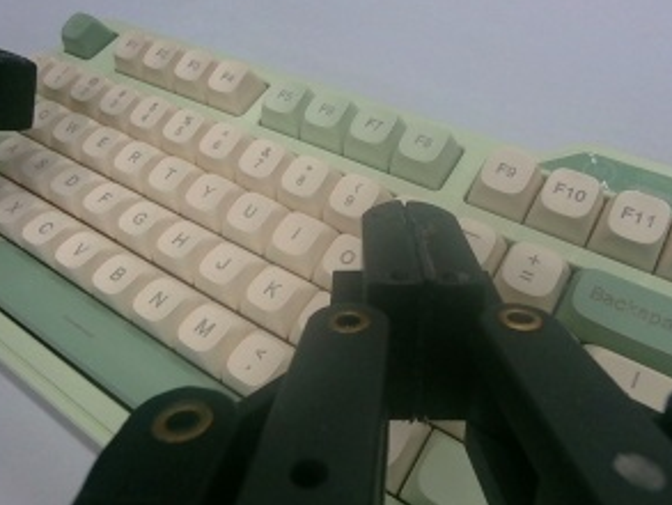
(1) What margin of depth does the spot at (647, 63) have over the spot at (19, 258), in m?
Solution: 0.048
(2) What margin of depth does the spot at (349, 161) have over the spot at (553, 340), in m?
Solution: 0.105
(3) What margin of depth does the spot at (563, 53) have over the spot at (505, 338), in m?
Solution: 0.166
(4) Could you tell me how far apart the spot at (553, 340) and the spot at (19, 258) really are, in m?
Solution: 0.172
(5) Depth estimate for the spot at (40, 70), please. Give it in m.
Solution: 0.225
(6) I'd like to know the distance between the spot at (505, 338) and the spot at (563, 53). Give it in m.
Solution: 0.216
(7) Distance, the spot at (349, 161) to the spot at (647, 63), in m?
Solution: 0.159
